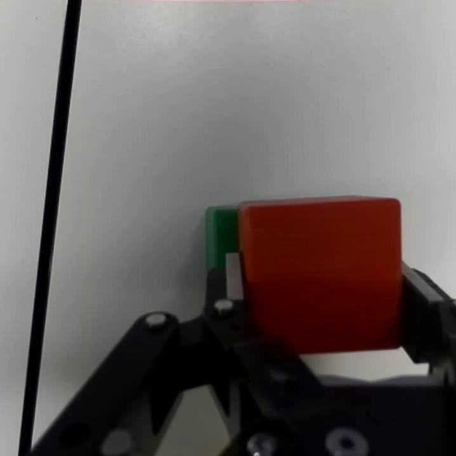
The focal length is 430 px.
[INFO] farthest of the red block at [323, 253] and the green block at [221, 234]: The green block
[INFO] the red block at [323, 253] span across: 0.053 m
